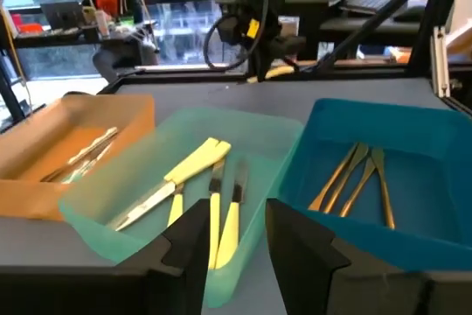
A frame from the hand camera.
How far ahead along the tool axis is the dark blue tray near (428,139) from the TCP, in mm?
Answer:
The dark blue tray near (428,139): 281 millimeters.
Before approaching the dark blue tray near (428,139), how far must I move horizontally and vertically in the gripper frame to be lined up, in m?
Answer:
It's 0.292 meters to the right and 0.050 meters down.
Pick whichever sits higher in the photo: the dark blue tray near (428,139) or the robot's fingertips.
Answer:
In the photo, the dark blue tray near (428,139) appears higher than the robot's fingertips.
